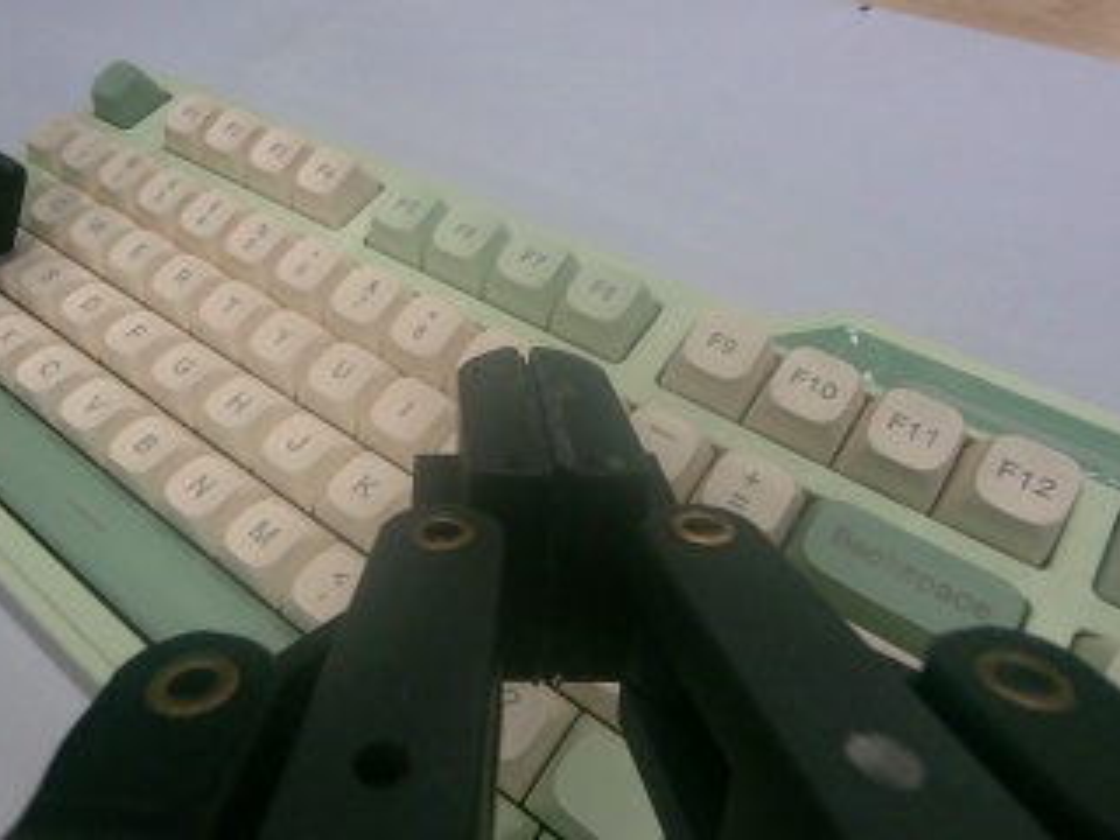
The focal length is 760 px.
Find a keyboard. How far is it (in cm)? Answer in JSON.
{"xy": [145, 393], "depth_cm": 17.8}
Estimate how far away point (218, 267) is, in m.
0.196
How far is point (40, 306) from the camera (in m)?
0.195
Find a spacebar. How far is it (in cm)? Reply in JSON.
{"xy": [176, 596], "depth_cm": 14.3}
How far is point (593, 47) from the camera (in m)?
0.302
